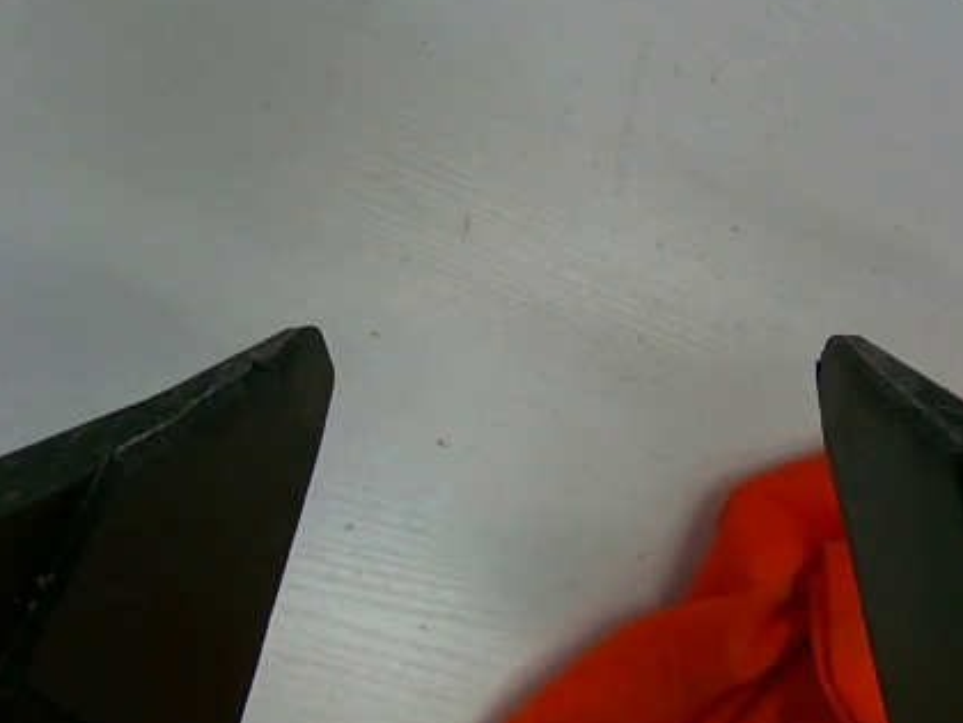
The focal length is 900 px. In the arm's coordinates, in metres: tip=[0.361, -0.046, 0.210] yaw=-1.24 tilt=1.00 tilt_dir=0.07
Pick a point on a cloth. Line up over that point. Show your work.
Cloth: pixel (739, 689)
Going straight down, the gripper lands at: (389, 330)
Error right in the picture ~ 0.135 m
Error up in the picture ~ -0.140 m
Picture right, in the arm's axes = (cos(yaw), sin(yaw)) = (cos(-1.24), sin(-1.24)) = (0.325, -0.946)
Picture up, in the arm's axes = (-sin(yaw), cos(yaw)) = (0.946, 0.325)
Move = error right * picture right + error up * picture up = 0.135 * (0.325, -0.946) + (-0.140) * (0.946, 0.325) = (-0.089, -0.173) m
New position = tip + move = (0.361, -0.046) + (-0.089, -0.173) = (0.272, -0.219) m
Distance to move = sqrt((-0.089)**2 + (-0.173)**2) = 0.195 m
Lined up to begin with (within 0.02 m)? 0.195 >= 0.02, so no
